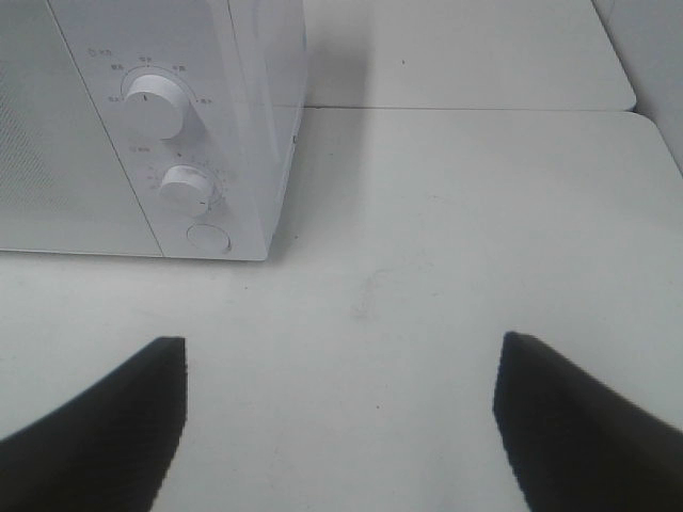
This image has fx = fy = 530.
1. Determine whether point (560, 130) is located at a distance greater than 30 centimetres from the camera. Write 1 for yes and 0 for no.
1
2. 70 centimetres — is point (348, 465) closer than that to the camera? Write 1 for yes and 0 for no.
1
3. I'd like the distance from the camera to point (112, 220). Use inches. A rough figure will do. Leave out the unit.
17
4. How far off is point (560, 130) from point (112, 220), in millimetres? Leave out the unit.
470
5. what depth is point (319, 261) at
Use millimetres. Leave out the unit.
480
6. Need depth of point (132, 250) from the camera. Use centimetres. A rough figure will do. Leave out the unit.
46
